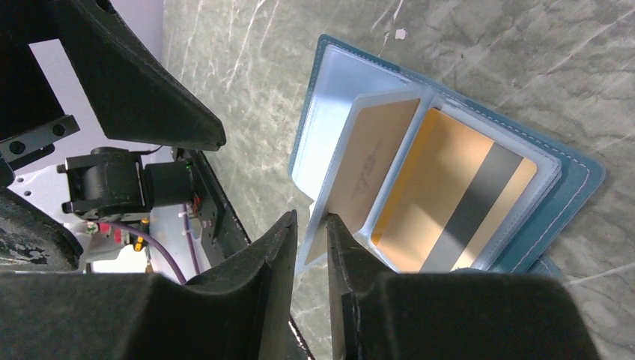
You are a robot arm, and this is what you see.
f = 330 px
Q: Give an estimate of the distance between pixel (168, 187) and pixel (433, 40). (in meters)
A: roughly 0.394 m
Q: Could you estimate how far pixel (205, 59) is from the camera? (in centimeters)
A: roughly 41.3 cm
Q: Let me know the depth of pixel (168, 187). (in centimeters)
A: roughly 44.0 cm
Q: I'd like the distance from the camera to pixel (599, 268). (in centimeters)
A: roughly 11.7 cm
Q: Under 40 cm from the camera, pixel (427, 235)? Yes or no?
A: yes
